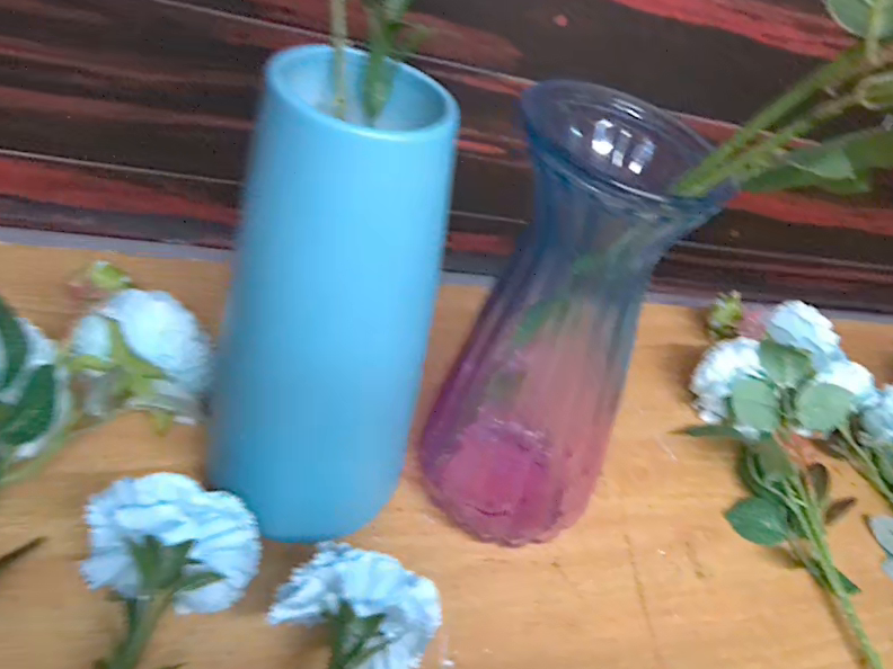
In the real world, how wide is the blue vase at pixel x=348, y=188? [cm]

8.2 centimeters

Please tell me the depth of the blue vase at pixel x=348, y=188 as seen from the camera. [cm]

27.7 centimeters

